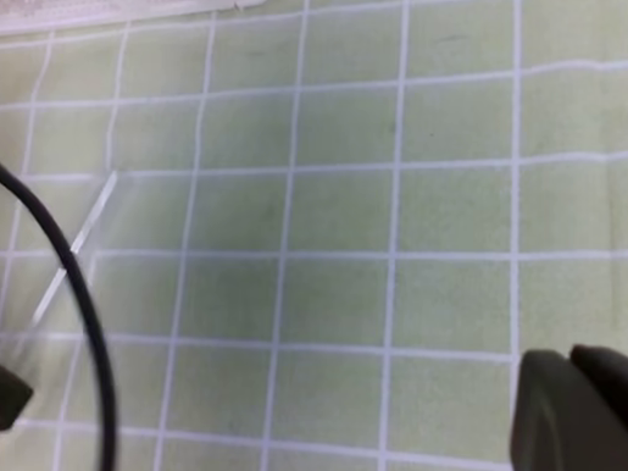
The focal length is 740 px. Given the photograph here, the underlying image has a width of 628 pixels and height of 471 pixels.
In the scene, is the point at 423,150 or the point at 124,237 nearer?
the point at 423,150

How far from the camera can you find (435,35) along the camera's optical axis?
32.9cm

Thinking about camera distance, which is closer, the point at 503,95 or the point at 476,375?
the point at 476,375

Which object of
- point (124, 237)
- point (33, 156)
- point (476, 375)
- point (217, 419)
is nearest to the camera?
point (476, 375)

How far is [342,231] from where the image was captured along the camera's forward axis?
0.315 m

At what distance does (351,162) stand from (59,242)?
14.6 centimetres

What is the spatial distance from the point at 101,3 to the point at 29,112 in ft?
0.221

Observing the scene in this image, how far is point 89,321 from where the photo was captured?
0.336 meters

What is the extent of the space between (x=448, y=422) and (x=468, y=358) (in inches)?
1.01

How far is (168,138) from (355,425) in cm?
16.0

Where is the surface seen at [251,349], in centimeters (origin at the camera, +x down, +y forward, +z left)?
(4.8, 31.1, 2.6)

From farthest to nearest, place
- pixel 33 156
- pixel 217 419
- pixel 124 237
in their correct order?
pixel 33 156 > pixel 124 237 > pixel 217 419

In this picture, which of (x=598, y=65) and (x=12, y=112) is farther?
(x=12, y=112)

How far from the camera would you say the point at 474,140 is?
0.310 m

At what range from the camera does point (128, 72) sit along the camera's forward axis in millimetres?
370

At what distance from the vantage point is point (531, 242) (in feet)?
0.958

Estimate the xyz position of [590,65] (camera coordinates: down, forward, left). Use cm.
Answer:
(-6.8, 30.6, -11.1)

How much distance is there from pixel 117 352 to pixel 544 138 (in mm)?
202

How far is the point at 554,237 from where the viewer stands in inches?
11.42

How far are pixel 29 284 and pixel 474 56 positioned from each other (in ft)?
0.749

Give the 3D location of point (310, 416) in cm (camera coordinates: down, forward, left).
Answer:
(7.3, 29.6, 0.1)

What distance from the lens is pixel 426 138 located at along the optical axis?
1.038ft

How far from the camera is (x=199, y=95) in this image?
1.162ft
